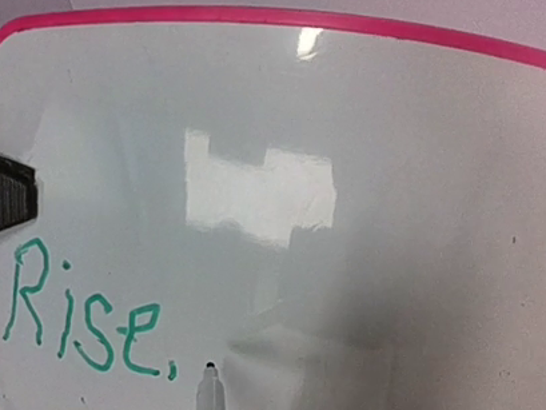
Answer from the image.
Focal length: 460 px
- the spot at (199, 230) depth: 15 centimetres
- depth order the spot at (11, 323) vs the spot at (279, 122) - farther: the spot at (11, 323)
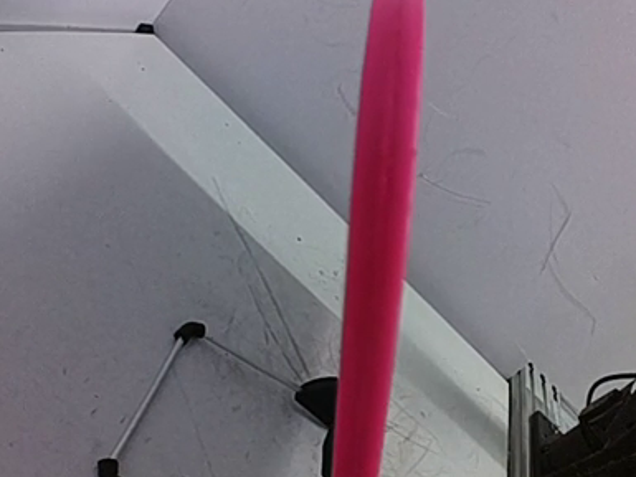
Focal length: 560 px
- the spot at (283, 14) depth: 73 centimetres
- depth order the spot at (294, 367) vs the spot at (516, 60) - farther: the spot at (516, 60)
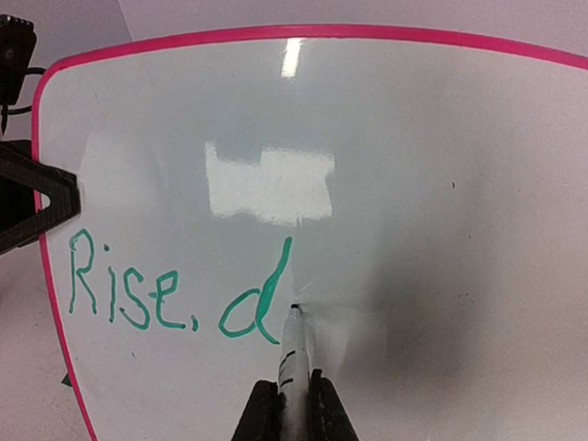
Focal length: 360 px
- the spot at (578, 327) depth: 12 centimetres
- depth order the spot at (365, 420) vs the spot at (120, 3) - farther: the spot at (120, 3)
